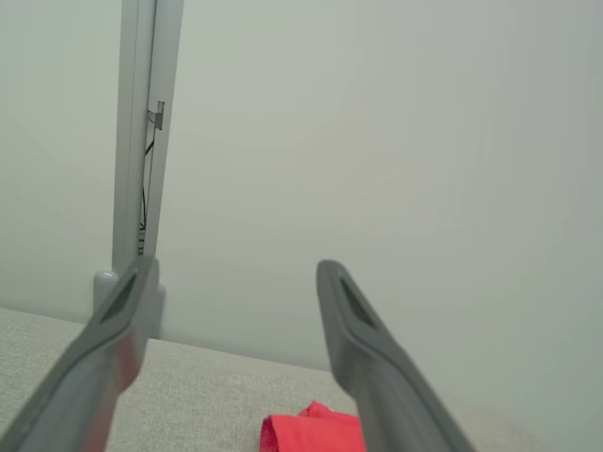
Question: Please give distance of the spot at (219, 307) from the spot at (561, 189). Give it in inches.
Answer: 19.0 inches.

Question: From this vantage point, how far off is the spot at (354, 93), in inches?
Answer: 19.2 inches.

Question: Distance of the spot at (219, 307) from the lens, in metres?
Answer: 0.610 metres.

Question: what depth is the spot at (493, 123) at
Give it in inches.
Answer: 20.0 inches.

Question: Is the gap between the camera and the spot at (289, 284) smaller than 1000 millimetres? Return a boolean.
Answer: True

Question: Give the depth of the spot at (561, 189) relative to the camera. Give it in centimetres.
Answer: 54.6 centimetres.

